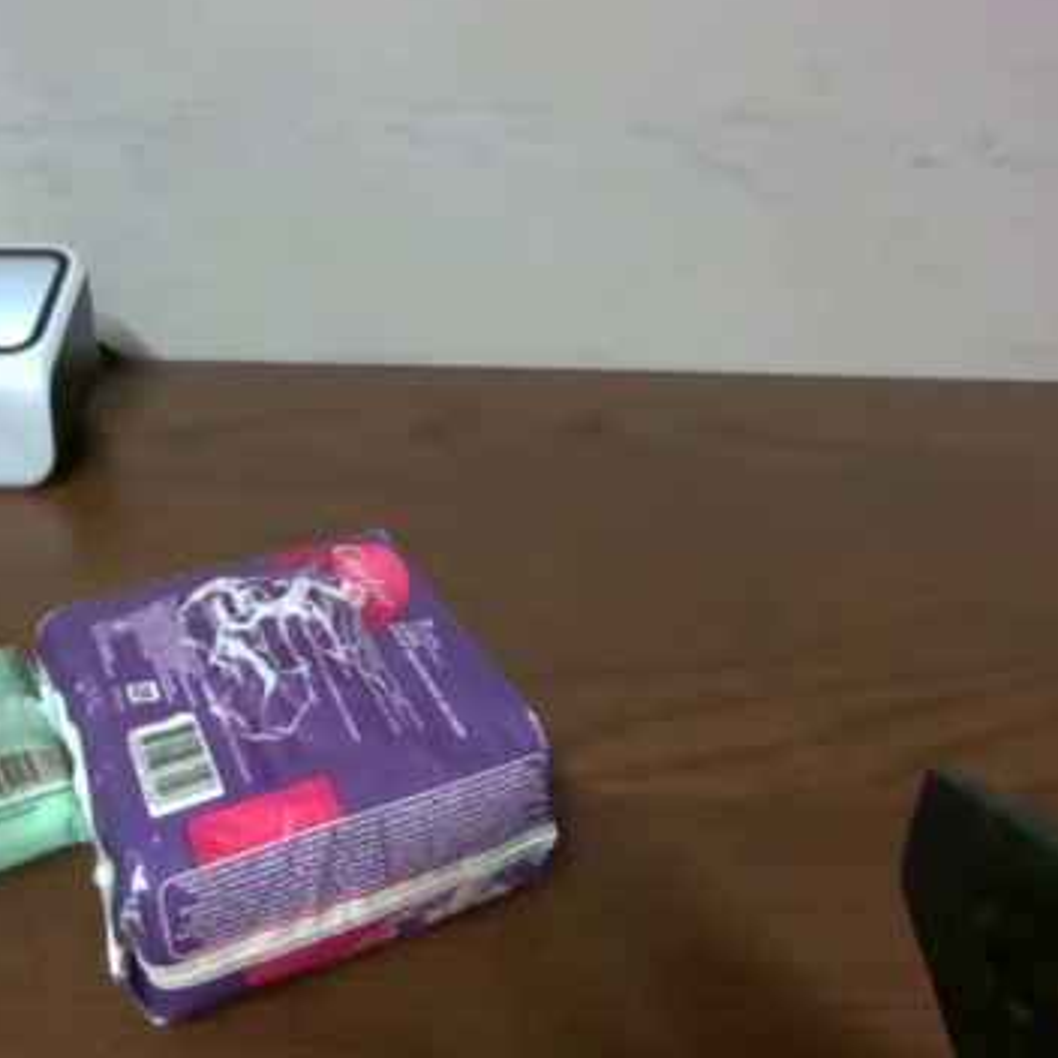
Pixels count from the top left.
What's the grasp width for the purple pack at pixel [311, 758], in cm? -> 11.4 centimeters
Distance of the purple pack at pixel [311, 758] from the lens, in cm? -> 24.0 centimeters
